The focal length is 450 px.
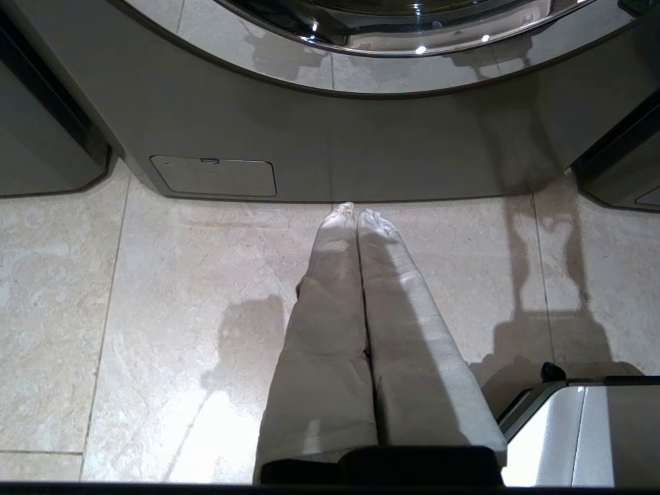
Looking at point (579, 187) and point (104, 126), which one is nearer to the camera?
point (104, 126)

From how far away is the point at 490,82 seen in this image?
0.441 metres

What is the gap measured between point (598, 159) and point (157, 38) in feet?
2.095

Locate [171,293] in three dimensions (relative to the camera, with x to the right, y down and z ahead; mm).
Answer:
(-242, 70, 675)

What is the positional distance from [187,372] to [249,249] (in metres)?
0.204

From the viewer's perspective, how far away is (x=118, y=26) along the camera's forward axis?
14.37 inches

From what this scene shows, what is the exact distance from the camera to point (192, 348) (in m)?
0.653

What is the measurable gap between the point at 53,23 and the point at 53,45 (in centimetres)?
2.8

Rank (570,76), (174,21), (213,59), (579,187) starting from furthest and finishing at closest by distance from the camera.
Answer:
1. (579,187)
2. (570,76)
3. (213,59)
4. (174,21)

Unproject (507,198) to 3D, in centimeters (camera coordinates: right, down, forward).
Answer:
(28.8, -8.0, 74.6)

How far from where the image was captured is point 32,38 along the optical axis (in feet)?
1.296

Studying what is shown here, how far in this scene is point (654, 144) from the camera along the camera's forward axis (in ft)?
1.955

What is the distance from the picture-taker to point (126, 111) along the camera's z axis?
480 millimetres

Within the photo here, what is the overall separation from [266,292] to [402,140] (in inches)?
11.92

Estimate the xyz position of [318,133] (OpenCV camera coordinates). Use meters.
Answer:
(-0.014, -0.132, 0.523)

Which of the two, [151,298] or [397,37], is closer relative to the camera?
[397,37]

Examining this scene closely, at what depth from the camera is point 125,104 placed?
0.469m

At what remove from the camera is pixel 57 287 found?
668mm

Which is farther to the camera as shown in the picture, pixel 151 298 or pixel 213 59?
pixel 151 298

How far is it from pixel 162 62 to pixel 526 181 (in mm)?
531

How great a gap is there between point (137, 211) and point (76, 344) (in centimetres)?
22.1

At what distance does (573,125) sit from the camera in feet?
1.781

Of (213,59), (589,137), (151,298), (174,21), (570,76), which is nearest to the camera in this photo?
(174,21)
